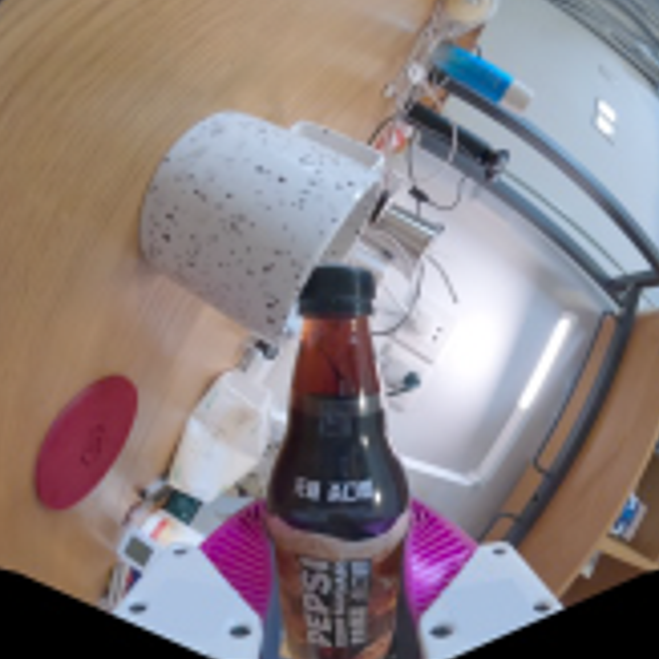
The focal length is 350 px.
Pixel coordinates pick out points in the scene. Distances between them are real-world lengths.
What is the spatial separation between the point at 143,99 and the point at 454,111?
0.718 meters

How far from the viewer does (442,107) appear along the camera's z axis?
456 mm

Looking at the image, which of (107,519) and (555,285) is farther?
(555,285)

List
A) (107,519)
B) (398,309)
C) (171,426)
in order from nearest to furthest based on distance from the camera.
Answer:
(107,519)
(171,426)
(398,309)

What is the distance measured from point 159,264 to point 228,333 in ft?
0.613

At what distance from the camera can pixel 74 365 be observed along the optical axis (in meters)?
0.115

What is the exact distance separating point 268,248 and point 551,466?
0.578 m

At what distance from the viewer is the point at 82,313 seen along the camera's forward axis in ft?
0.351

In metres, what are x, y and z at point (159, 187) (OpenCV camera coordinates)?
(-0.059, -0.050, 0.106)

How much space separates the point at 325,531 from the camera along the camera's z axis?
0.090 meters

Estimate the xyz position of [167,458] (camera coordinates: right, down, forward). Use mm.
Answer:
(-166, 130, 317)

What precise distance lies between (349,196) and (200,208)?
0.048 m

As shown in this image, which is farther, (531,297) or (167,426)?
(531,297)

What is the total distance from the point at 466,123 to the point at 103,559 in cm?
89.7

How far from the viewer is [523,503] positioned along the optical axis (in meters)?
0.480

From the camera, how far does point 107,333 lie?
13.0cm

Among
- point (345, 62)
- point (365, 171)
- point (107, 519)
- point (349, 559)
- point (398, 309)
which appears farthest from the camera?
point (398, 309)

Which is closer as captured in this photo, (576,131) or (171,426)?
(171,426)

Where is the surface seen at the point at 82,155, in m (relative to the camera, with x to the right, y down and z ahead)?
(-0.068, -0.049, 0.069)

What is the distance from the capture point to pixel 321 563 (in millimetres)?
90

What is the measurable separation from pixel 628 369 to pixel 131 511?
2.348 feet

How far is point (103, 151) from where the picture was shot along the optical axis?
3.00 inches

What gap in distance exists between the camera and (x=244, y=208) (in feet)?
0.335
